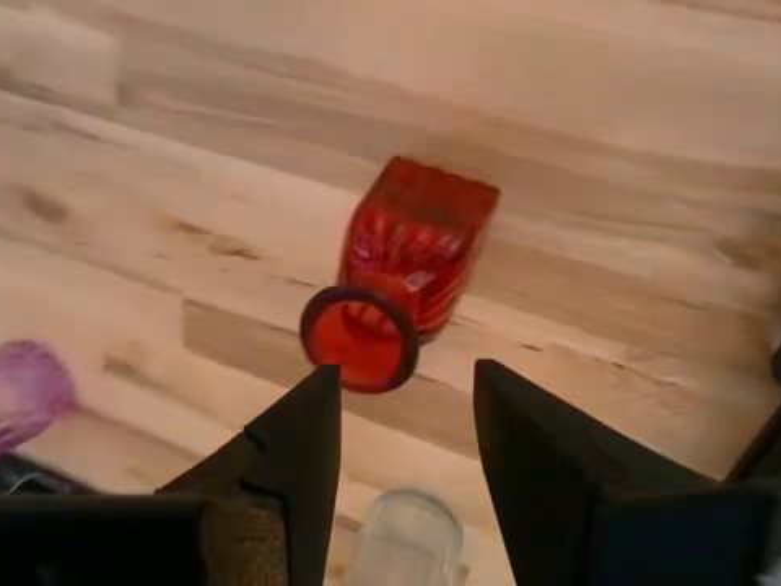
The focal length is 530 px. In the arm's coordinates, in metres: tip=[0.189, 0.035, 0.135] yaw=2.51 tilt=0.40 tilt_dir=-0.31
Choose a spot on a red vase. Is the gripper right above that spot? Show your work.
Red vase: at (383, 311)
Where the gripper would land: (509, 192)
Gap right in the image: about -0.020 m
Gap up in the image: about -0.008 m
Image right, in the arm's axes = (cos(yaw), sin(yaw)) = (cos(2.51), sin(2.51)) = (-0.807, 0.590)
Image up, in the arm's axes = (-sin(yaw), cos(yaw)) = (-0.590, -0.807)
Move = gap right * image right + gap up * image up = -0.020 * (-0.807, 0.590) + (-0.008) * (-0.590, -0.807) = (0.021, -0.005) m
New position = tip + move = (0.189, 0.035) + (0.021, -0.005) = (0.210, 0.030) m
Distance to move = sqrt(0.021^2 + (-0.005)^2) = 0.022 m
Lined up (within 0.02 m)? 0.022 >= 0.02, so no
